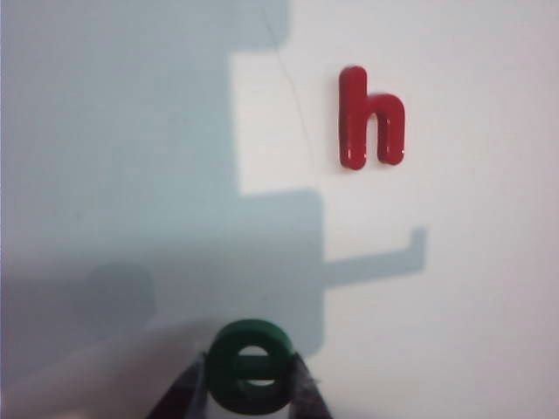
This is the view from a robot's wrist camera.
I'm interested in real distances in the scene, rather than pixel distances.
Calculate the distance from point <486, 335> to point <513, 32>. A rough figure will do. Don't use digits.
Twelve centimetres.
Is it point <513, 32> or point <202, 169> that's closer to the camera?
Point <202, 169>.
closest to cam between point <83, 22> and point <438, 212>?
Point <83, 22>.
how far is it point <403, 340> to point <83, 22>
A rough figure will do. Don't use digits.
Fifteen centimetres.
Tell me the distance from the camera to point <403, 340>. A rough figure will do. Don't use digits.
Sixteen centimetres.
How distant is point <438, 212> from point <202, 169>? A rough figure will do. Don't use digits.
Nine centimetres.
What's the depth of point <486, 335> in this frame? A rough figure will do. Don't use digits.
Eighteen centimetres.
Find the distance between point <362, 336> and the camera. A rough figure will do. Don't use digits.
Sixteen centimetres.
